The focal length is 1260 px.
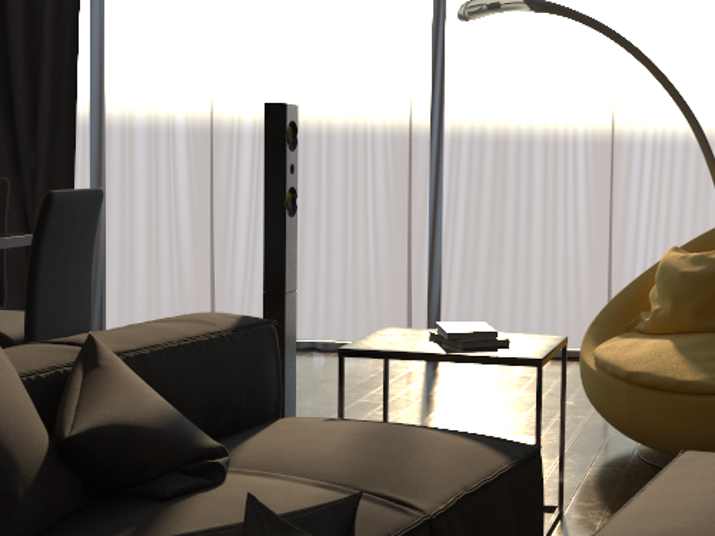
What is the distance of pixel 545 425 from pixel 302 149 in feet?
8.08

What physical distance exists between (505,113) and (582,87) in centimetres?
44

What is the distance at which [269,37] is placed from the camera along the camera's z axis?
699 centimetres

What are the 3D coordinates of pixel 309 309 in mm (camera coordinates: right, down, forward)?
(-254, 227, 7090)

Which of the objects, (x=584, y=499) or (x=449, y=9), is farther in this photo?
(x=449, y=9)

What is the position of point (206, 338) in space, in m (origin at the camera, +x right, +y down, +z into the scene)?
(-0.38, 0.18, 3.35)

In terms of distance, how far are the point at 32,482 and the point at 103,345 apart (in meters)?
0.58

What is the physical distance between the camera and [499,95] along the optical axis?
22.1 feet

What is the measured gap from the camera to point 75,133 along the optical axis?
23.3 ft

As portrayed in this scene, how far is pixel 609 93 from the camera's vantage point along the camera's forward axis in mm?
6587

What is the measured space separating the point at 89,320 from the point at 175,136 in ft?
7.83

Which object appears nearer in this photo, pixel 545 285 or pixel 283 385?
pixel 283 385

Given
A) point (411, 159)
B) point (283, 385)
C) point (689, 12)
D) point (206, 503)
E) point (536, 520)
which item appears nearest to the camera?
point (206, 503)

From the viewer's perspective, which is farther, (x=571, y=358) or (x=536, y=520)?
(x=571, y=358)

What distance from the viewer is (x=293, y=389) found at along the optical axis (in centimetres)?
405

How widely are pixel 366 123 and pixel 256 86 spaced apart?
2.11ft

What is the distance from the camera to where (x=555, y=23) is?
6.61 metres

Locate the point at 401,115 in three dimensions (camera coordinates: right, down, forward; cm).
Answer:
(24, -83, 686)

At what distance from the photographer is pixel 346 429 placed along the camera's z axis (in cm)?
319

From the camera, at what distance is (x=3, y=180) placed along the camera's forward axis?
18.6ft

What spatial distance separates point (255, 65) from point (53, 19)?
1062mm

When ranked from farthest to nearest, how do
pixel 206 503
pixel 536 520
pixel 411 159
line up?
pixel 411 159, pixel 536 520, pixel 206 503

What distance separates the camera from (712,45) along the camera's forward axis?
6.43 m
